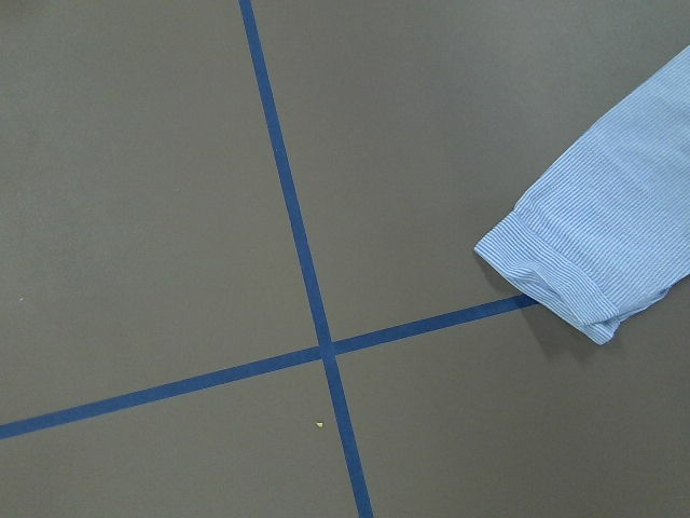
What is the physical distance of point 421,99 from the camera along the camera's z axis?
41.0 cm

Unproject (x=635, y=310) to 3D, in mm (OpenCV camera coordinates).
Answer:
(218, 36, 376)

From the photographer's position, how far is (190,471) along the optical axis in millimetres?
358

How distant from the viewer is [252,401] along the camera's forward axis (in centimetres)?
36.7

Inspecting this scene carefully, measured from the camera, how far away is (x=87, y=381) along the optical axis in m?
0.371

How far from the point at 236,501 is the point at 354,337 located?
0.466 ft

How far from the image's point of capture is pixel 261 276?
1.261ft

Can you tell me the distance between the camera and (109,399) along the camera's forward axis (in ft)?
1.208

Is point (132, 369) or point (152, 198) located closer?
point (132, 369)

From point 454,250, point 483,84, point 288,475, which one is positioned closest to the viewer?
point 288,475

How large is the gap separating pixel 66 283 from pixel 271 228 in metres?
0.162

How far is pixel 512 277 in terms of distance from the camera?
372mm

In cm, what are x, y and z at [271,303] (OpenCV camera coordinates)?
(-5.6, 3.2, 38.0)

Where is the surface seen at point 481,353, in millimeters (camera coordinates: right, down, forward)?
(101, 68, 372)

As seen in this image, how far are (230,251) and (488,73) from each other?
0.838 feet

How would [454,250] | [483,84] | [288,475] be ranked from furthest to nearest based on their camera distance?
1. [483,84]
2. [454,250]
3. [288,475]

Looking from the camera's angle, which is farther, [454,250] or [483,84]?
[483,84]

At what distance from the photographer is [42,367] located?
0.373 meters

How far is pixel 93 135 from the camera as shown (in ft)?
1.335

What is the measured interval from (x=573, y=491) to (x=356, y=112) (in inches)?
12.85

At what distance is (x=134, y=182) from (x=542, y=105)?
13.19 inches

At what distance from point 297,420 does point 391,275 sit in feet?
0.418

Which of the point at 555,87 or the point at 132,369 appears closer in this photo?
the point at 132,369
